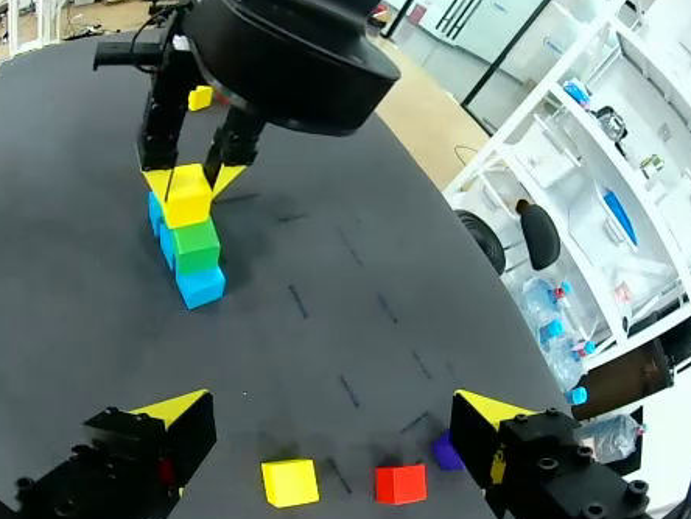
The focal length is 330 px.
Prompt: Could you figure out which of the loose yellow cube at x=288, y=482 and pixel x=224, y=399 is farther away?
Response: That would be pixel x=224, y=399.

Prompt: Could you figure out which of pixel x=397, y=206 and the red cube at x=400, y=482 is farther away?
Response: That would be pixel x=397, y=206.

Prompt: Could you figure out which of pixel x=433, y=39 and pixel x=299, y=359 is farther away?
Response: That would be pixel x=433, y=39.

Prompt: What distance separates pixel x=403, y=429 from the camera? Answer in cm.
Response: Close to 25.9 cm.

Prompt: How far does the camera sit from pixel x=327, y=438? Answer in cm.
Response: 22.9 cm or so.

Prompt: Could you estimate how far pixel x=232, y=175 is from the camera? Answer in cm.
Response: Depth: 20.1 cm.

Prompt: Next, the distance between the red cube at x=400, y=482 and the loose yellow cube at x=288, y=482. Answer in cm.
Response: About 8.6 cm, straight-line.

